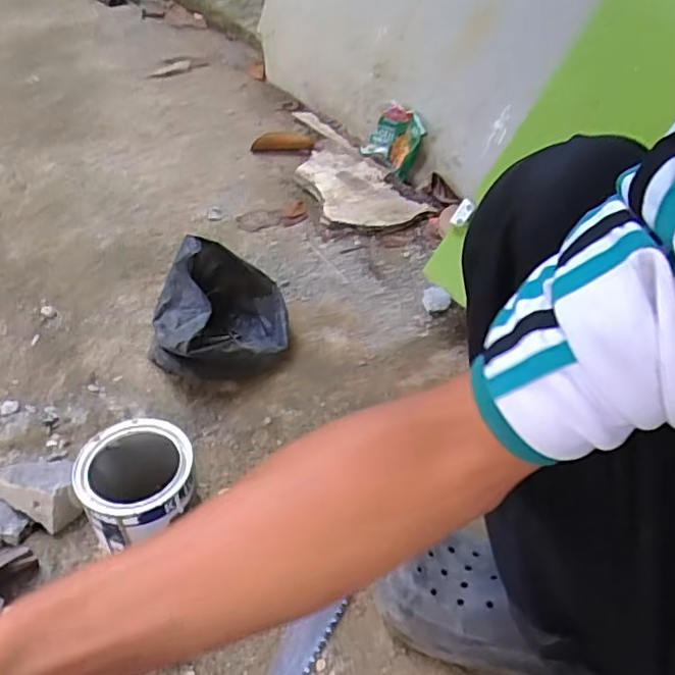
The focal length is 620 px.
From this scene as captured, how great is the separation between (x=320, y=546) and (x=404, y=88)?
127.2 centimetres

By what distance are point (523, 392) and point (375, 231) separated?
85.2 cm

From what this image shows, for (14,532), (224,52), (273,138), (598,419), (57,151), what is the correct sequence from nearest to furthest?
(598,419)
(14,532)
(57,151)
(273,138)
(224,52)

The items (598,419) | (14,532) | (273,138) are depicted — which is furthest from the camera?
(273,138)

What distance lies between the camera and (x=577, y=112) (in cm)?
80.1

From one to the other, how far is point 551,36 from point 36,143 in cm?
105.9

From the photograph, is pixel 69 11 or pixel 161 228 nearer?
pixel 161 228

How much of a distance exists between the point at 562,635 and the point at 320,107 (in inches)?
50.50

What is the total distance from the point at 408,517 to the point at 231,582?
0.305 feet

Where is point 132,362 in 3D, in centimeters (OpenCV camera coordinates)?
(-28.7, 3.5, 86.7)

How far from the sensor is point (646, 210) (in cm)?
26.5

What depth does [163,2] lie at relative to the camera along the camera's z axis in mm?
2030

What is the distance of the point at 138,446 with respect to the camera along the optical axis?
65.1 centimetres

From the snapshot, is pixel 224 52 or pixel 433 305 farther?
pixel 224 52

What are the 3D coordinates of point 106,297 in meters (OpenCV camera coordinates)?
(-0.354, -0.062, 0.951)

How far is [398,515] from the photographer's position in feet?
1.038

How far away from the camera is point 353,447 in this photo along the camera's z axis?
1.063 feet

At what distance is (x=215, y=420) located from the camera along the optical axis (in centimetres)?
79.7

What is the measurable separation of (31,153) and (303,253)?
1.945 feet

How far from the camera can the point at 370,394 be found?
83.9 cm

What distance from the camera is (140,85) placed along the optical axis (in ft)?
4.883

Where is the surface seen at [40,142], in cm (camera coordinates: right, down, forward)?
(-59.6, -39.2, 124.5)
